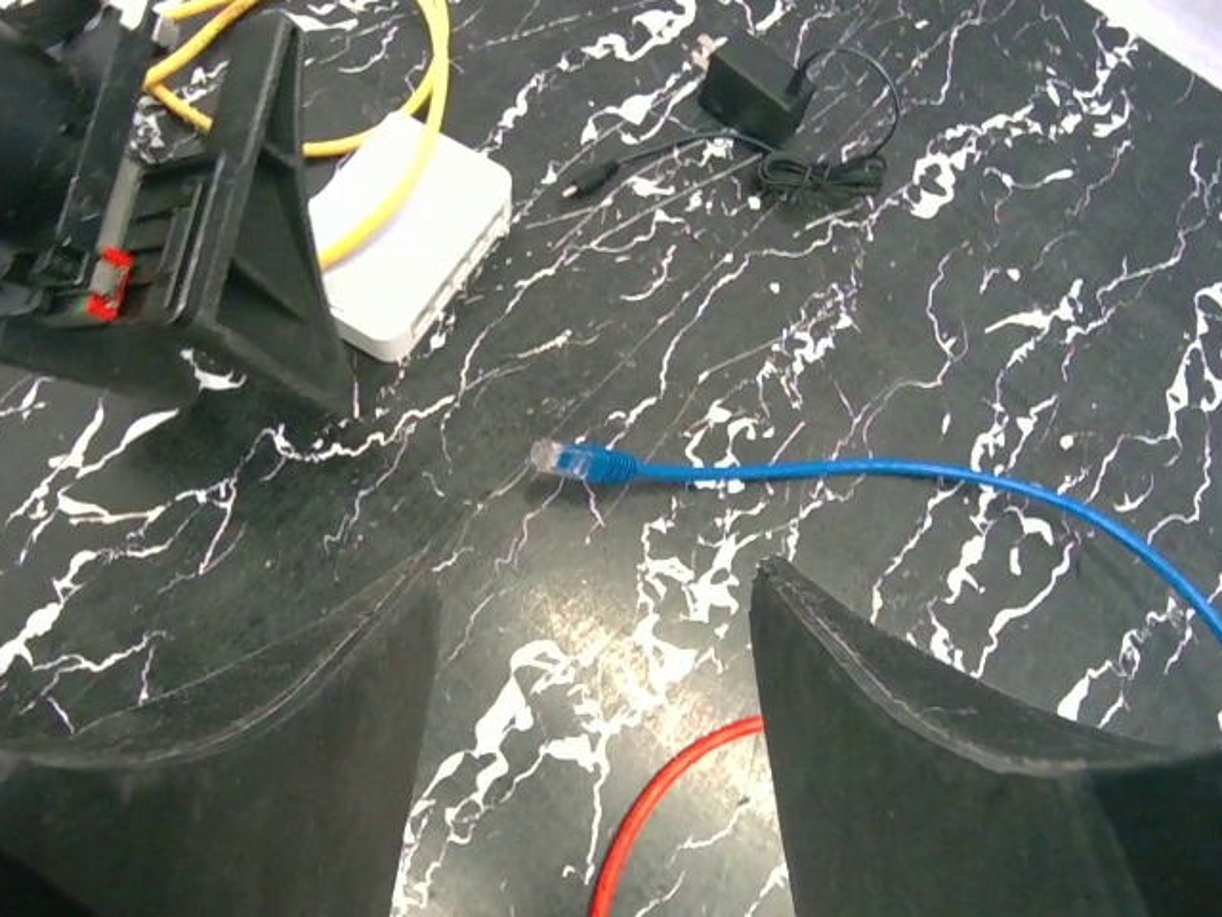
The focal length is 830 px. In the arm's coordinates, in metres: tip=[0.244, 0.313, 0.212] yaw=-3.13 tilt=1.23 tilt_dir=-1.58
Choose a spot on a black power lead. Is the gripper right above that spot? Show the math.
Black power lead: at (757, 90)
Where the gripper would land: (544, 682)
Error right in the picture ≈ 0.098 m
Error up in the picture ≈ 0.273 m
Picture right, in the arm's axes = (cos(yaw), sin(yaw)) = (cos(-3.13), sin(-3.13)) = (-1.000, -0.012)
Picture up, in the arm's axes = (-sin(yaw), cos(yaw)) = (0.012, -1.000)
Move = error right * picture right + error up * picture up = 0.098 * (-1.000, -0.012) + 0.273 * (0.012, -1.000) = (-0.095, -0.274) m
New position = tip + move = (0.244, 0.313) + (-0.095, -0.274) = (0.149, 0.039) m
Distance to move = sqrt((-0.095)^2 + (-0.274)^2) = 0.290 m
Lined up (within 0.02 m)? 0.290 >= 0.02, so no
